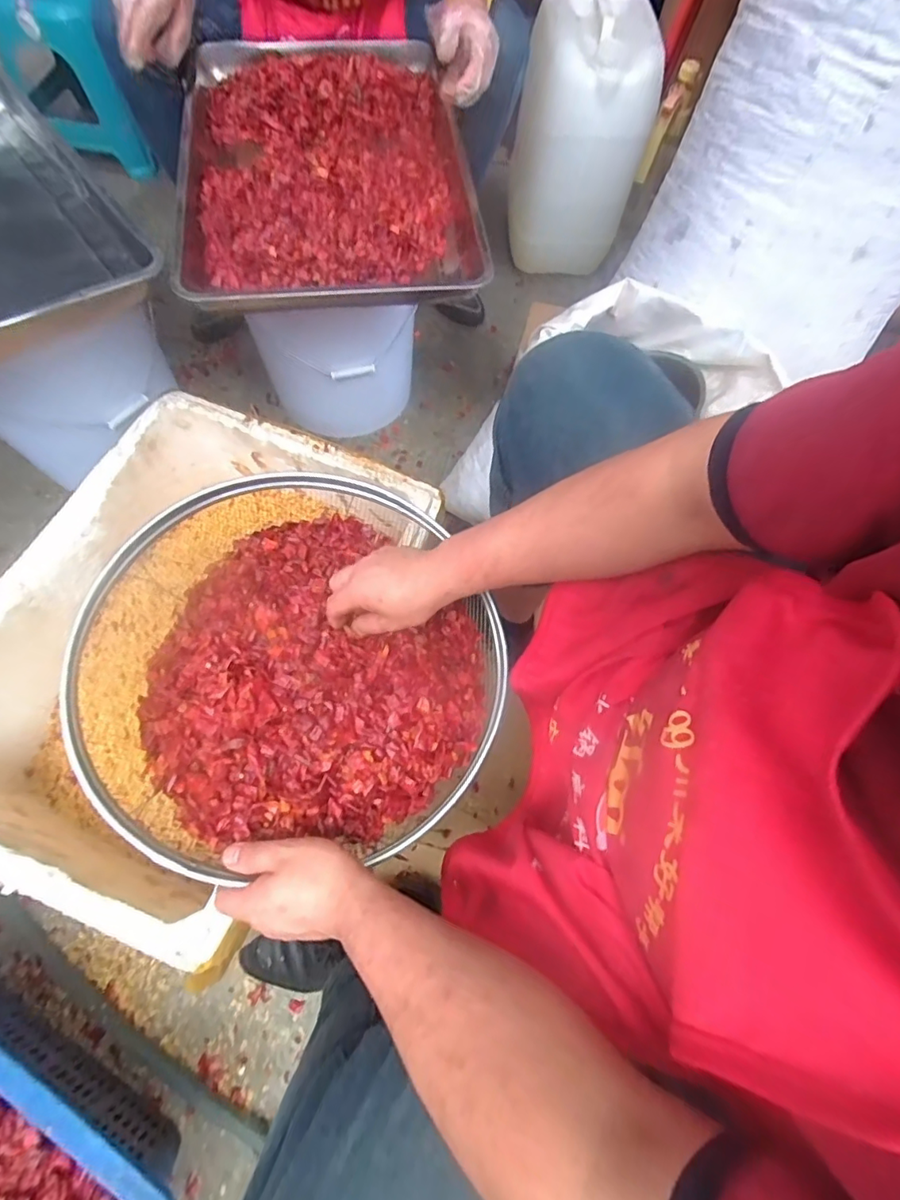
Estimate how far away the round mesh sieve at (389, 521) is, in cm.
50.1
